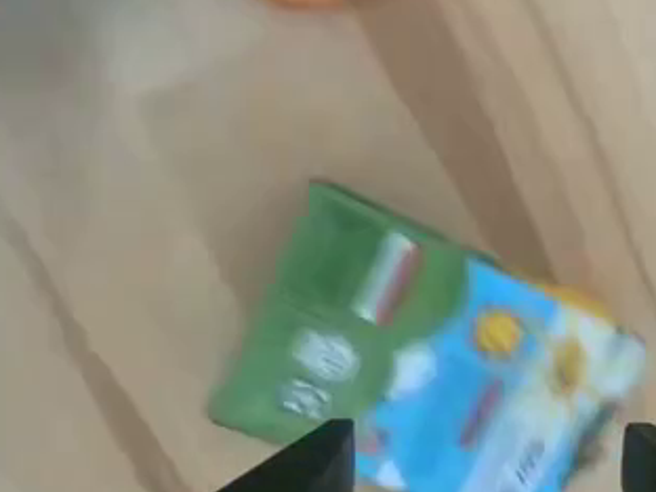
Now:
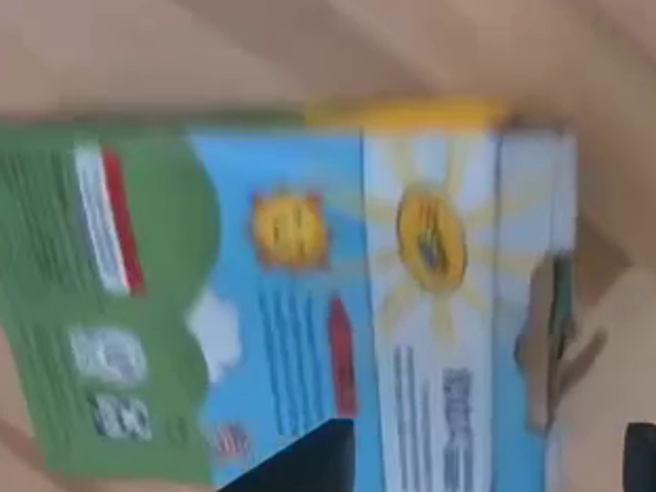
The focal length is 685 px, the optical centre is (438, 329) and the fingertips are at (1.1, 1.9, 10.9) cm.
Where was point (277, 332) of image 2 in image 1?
[453, 384]
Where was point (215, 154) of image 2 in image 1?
[478, 274]
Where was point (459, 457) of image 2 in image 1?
out of view
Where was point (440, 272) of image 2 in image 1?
[562, 386]
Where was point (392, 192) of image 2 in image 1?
[561, 336]
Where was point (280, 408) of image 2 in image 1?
[424, 431]
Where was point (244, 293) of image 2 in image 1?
[447, 354]
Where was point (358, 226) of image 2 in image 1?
[535, 345]
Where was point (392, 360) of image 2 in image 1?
[508, 424]
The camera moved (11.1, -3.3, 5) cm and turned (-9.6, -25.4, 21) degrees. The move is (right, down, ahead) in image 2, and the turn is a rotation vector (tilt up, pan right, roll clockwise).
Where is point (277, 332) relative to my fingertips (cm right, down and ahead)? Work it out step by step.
Match in image 1: (453, 384)
Lens distortion: small
With the camera's turn undone = (453, 384) rotated by (9.6, 25.4, -21) degrees = (775, 198)
Disparity in x = 775 − 277 = 498 px
Pixels from centre = 775 − 438 = 337 px
Depth = (focal length × move right − pixels from centre × move ahead) ÷ disparity = (685 × 11.1 − 337 × 5) ÷ 498 = (7603.5 − 1685) ÷ 498 = 5918.5 ÷ 498 = 11.9 cm
Right of the camera = (x − centre x) × depth ÷ focal length = (277 − 438) × 11.9 ÷ 685 = -2.8 cm
Down from the camera = (y − centre y) × depth ÷ focal length = (332 − 329) × 11.9 ÷ 685 = 0.1 cm
From the fingertips = (right, down, depth) − fingertips = (-2.8, 0.1, 11.9) − (1.1, 1.9, 10.9) = (-3.9, -1.8, 1.0) cm
Between the fingers? no
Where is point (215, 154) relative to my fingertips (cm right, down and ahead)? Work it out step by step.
Match in image 1: (478, 274)
Lens distortion: small
With the camera's turn undone = (478, 274) rotated by (9.6, 25.4, -21) degrees = (762, 67)
Disparity in x = 762 − 215 = 547 px
Pixels from centre = 762 − 438 = 324 px
Depth = (focal length × move right − pixels from centre × move ahead) ÷ disparity = (685 × 11.1 − 324 × 5) ÷ 547 = (7603.5 − 1620) ÷ 547 = 5983.5 ÷ 547 = 10.9 cm
Right of the camera = (x − centre x) × depth ÷ focal length = (215 − 438) × 10.9 ÷ 685 = -3.5 cm
Down from the camera = (y − centre y) × depth ÷ focal length = (154 − 329) × 10.9 ÷ 685 = -2.8 cm
From the fingertips = (right, down, depth) − fingertips = (-3.5, -2.8, 10.9) − (1.1, 1.9, 10.9) = (-4.6, -4.7, 0.0) cm
Between the fingers? no
